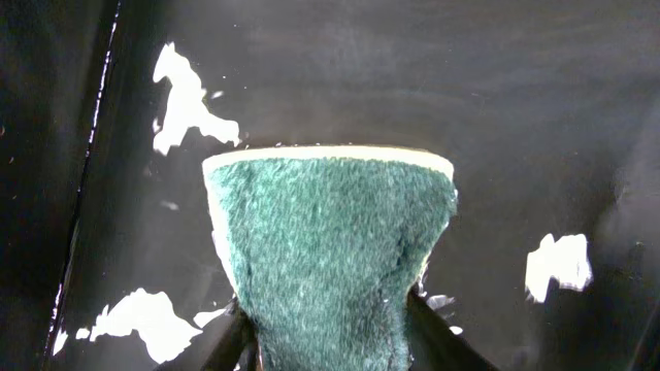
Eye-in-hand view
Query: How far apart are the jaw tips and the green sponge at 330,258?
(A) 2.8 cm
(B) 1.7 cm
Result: A
